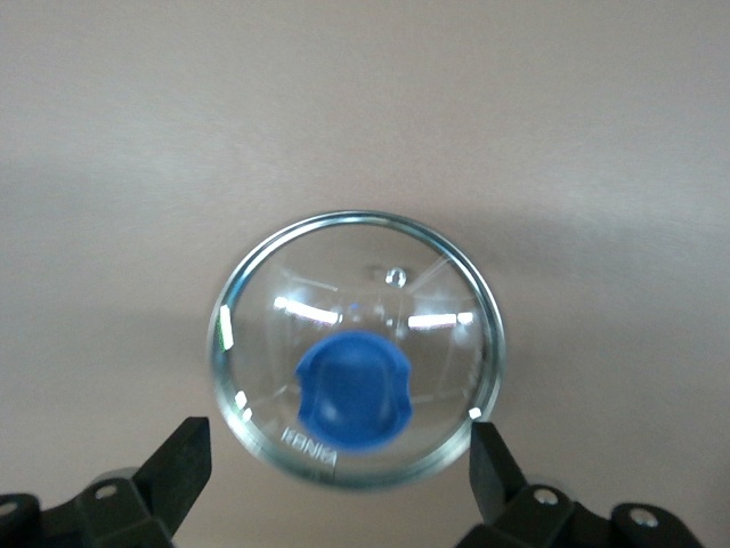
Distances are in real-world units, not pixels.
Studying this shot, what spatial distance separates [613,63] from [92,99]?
28.6 centimetres

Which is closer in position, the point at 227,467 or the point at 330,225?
the point at 330,225

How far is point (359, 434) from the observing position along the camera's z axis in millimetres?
214

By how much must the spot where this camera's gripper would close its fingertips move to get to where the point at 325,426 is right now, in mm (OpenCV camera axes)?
(-11, 9, 50)

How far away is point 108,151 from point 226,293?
0.335ft

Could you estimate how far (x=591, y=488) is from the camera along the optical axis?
0.930ft

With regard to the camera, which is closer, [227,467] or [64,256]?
[64,256]

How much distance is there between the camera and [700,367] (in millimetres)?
271

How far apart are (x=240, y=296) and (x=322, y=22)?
158 mm

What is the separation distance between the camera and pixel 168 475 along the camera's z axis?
0.12m

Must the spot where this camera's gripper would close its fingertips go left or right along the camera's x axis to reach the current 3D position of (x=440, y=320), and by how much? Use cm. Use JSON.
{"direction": "right", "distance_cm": 5.3}

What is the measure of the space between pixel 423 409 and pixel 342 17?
0.749 ft

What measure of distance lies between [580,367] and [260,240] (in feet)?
0.68

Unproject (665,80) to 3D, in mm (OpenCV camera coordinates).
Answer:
(165, -110, 243)

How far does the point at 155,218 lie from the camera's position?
0.825 ft

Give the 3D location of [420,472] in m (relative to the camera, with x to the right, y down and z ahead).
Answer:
(0.033, 0.122, 0.278)

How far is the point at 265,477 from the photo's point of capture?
0.915ft

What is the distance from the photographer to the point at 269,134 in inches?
9.63

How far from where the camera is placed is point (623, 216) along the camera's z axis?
10.04 inches

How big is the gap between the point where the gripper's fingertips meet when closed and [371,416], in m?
0.05

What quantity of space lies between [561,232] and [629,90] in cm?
8.5

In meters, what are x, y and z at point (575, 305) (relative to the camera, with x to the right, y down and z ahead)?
(0.124, 0.016, 0.264)

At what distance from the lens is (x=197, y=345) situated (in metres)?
0.26

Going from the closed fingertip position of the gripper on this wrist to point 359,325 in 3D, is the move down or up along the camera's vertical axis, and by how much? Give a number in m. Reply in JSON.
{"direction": "up", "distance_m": 0.034}

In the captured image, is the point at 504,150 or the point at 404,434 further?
the point at 404,434
